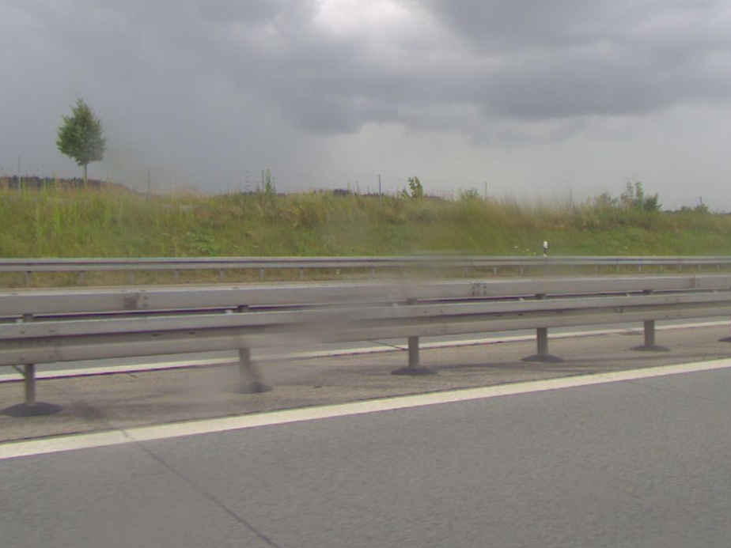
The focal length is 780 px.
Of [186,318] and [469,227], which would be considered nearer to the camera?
[186,318]

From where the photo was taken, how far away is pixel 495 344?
10682 mm

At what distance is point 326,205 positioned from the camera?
28.1m

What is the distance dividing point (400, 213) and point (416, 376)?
2245 centimetres

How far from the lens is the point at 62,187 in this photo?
2348 cm

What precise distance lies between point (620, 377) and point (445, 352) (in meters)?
2.34

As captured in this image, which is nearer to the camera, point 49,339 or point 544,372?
point 49,339

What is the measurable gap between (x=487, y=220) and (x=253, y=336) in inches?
1032

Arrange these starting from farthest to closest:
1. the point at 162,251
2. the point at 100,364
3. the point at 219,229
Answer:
the point at 219,229
the point at 162,251
the point at 100,364

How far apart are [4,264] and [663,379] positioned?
15864 millimetres

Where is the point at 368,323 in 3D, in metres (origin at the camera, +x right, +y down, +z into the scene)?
(0.02, 0.46, 7.79)

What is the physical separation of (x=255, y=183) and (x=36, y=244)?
8.75 m

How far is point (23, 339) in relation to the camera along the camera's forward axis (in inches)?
234

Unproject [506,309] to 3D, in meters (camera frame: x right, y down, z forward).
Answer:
(1.57, 0.37, 8.98)

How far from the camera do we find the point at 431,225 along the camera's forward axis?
3007 cm

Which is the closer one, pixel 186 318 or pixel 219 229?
pixel 186 318

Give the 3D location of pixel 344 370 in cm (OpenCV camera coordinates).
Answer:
(-23, 97, 826)

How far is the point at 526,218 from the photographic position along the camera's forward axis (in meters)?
34.0

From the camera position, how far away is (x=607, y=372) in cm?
810

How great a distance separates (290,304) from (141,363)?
2.03 metres

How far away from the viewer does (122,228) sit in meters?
23.1

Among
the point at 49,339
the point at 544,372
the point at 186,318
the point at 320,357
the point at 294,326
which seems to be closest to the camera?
the point at 49,339

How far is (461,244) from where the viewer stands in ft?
95.5
